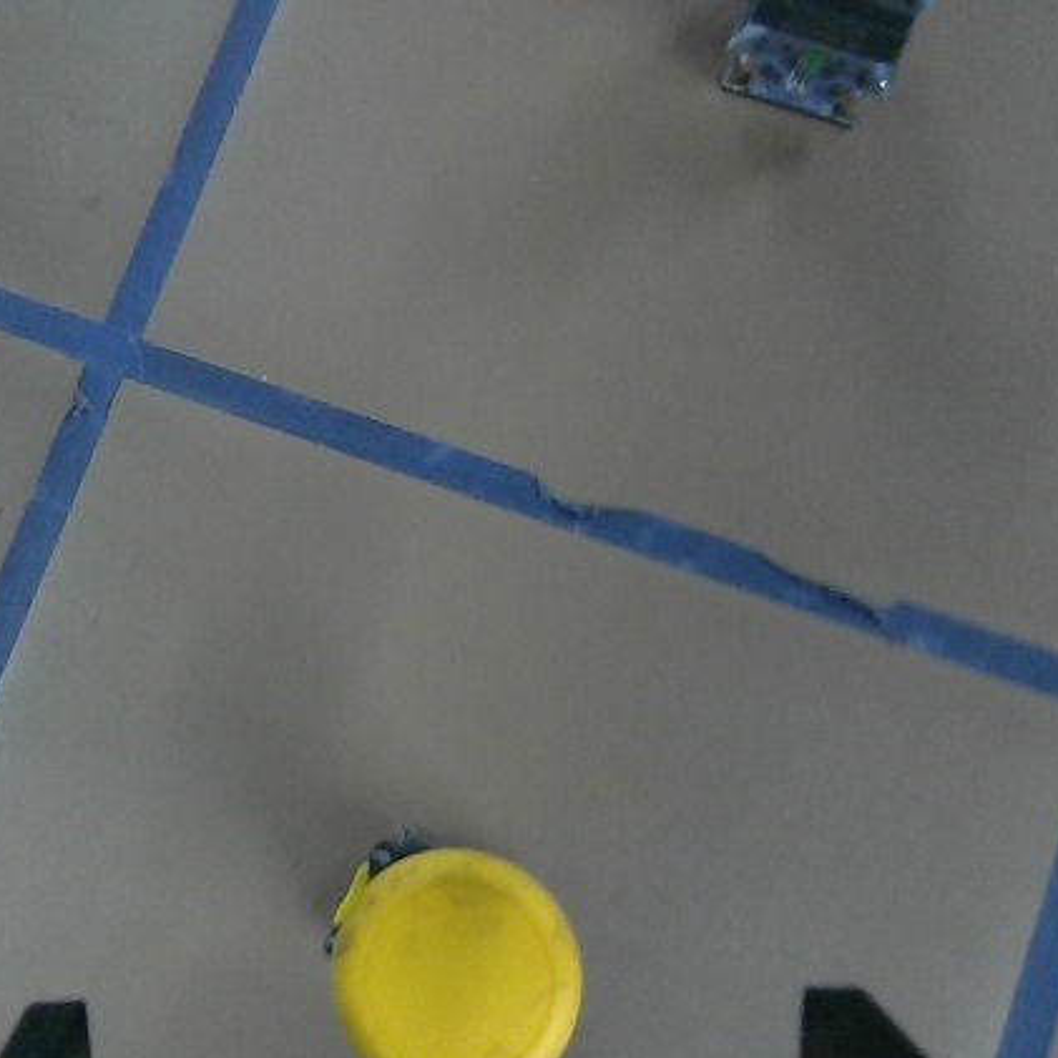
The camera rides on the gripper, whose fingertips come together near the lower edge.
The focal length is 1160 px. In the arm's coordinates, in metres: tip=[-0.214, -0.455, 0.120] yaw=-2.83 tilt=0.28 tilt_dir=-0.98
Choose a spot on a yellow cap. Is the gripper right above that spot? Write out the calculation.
Yellow cap: pixel (456, 948)
Going straight down, the gripper lands at: (443, 978)
Error right in the image ≈ 0.002 m
Error up in the image ≈ 0.004 m
Image right, in the arm's axes = (cos(yaw), sin(yaw)) = (cos(-2.83), sin(-2.83)) = (-0.952, -0.307)
Image up, in the arm's axes = (-sin(yaw), cos(yaw)) = (0.307, -0.952)
Move = error right × image right + error up × image up = 0.002 × (-0.952, -0.307) + 0.004 × (0.307, -0.952) = (-0.001, -0.004) m
Goal = tip + move = (-0.214, -0.455) + (-0.001, -0.004) = (-0.215, -0.459) m
Distance to move = √((-0.001)² + (-0.004)²) = 0.004 m
Lined up (within 0.02 m)? 0.004 < 0.02, so yes
